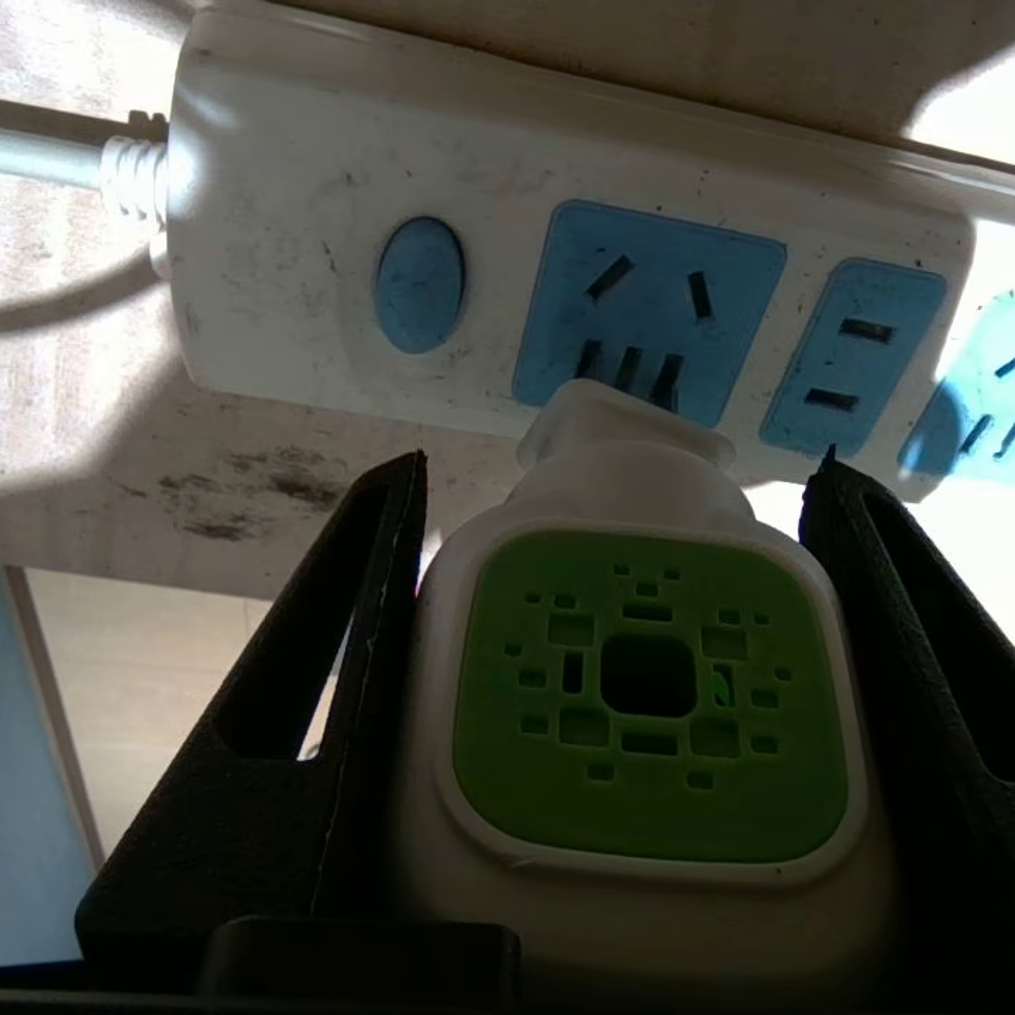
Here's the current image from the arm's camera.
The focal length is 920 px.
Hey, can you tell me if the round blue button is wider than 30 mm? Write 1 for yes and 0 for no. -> 0
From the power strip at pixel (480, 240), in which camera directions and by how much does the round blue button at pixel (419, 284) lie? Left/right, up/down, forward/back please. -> left by 9 mm; down by 6 mm; forward by 2 mm
